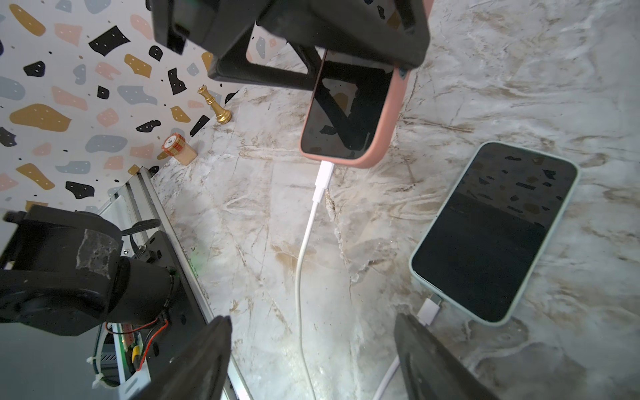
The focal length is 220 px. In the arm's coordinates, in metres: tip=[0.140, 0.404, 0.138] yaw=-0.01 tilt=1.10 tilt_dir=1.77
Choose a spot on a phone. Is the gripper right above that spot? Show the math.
Phone: pixel (478, 250)
Going straight down, the gripper lands at: (370, 343)
Error right in the picture: about 0.095 m
Error up in the picture: about 0.058 m
Picture right, in the arm's axes = (cos(yaw), sin(yaw)) = (cos(-0.01), sin(-0.01)) = (1.000, -0.010)
Picture up, in the arm's axes = (-sin(yaw), cos(yaw)) = (0.010, 1.000)
Move = error right * picture right + error up * picture up = 0.095 * (1.000, -0.010) + 0.058 * (0.010, 1.000) = (0.096, 0.057) m
Target = tip + move = (0.140, 0.404) + (0.096, 0.057) = (0.236, 0.461) m
Distance to move = sqrt(0.096^2 + 0.057^2) = 0.112 m
Lined up (within 0.02 m)? 0.112 >= 0.02, so no
